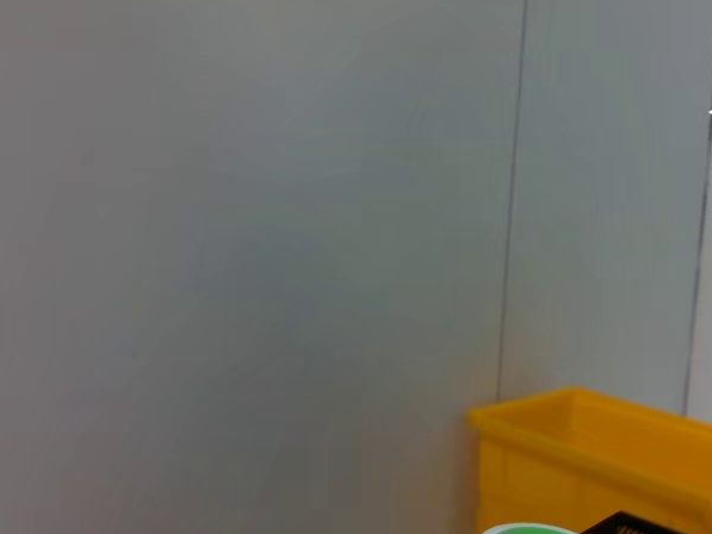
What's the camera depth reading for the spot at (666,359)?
0.834 meters
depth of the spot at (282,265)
0.446 meters
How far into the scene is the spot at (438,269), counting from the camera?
0.537 meters
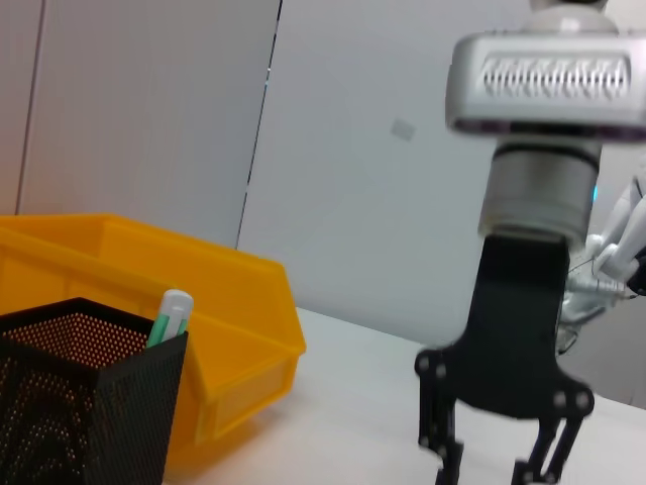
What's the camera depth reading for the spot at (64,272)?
0.405 meters
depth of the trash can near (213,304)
0.509 meters
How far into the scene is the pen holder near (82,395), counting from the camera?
0.261 meters
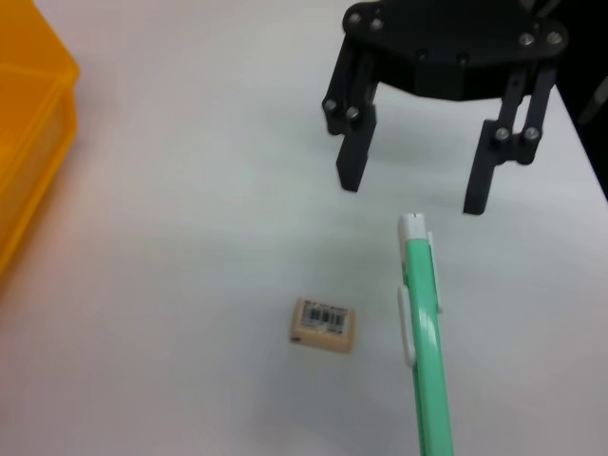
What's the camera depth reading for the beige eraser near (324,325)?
0.305 meters
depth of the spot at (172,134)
0.397 meters
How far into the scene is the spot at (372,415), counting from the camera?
0.290 meters
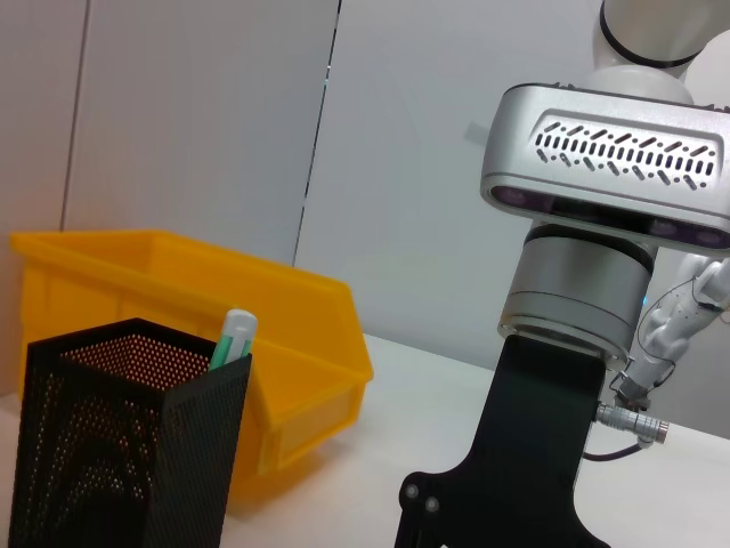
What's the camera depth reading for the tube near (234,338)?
0.330 meters
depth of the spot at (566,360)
0.256 meters
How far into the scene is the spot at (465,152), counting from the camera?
0.808 meters
